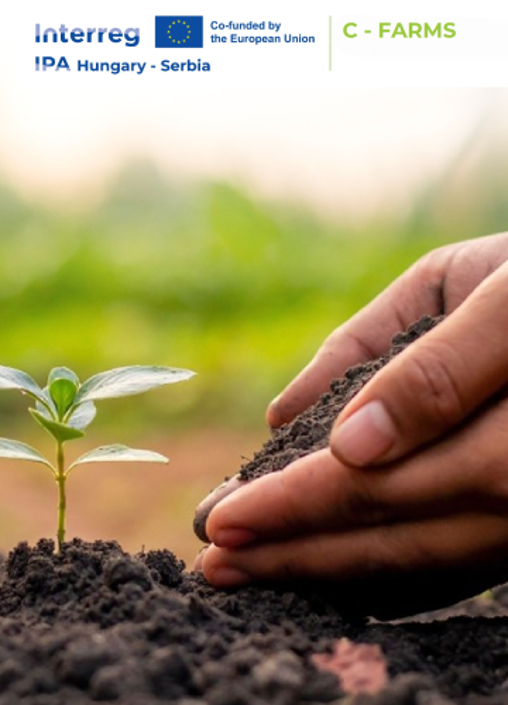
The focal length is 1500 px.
Guess how far the green leaf seen at (129, 381) is from the lens. Tell me briefly. Answer: It's 0.382 meters away.
Guess how far the plant stem seen at (61, 495) is from the lens. Tell me briefly. Answer: It's 0.380 meters away.
Guess how far the spot at pixel (239, 564) is from the lens. Tell me briefly. Answer: It's 0.371 meters away.
Guess how far the spot at pixel (71, 406) is from the lens. Tell me briefly. Answer: It's 0.390 meters away.
Guess how far the spot at pixel (294, 550) is from the lens. Tell me briefly. Answer: It's 0.364 meters away.
Guess how far the spot at pixel (450, 254) is from the lens. Tell me briefly. Answer: It's 0.489 meters away.
